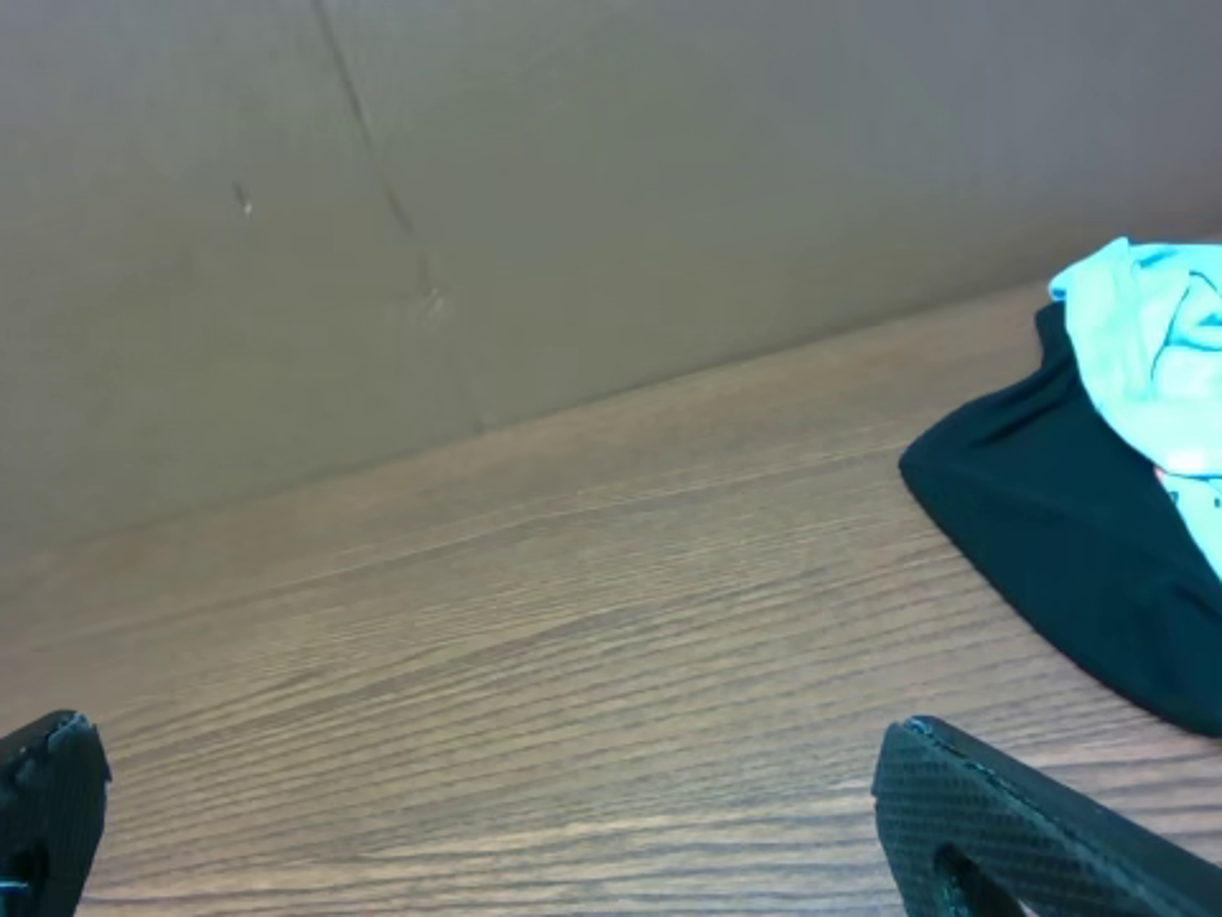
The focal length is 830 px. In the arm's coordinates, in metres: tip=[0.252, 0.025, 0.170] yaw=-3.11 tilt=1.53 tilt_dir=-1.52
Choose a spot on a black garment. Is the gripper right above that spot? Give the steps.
Black garment: pixel (1073, 551)
Spot straight below the gripper: below the image
Offset right in the image ~ 0.183 m
Offset up in the image ~ 0.204 m
Image right, in the arm's axes = (cos(yaw), sin(yaw)) = (cos(-3.11), sin(-3.11)) = (-1.000, -0.032)
Image up, in the arm's axes = (-sin(yaw), cos(yaw)) = (0.032, -1.000)
Move = offset right * image right + offset up * image up = 0.183 * (-1.000, -0.032) + 0.204 * (0.032, -1.000) = (-0.176, -0.210) m
New position = tip + move = (0.252, 0.025) + (-0.176, -0.210) = (0.076, -0.185) m
Distance to move = sqrt((-0.176)**2 + (-0.210)**2) = 0.274 m
Lined up (within 0.02 m)? 0.274 >= 0.02, so no
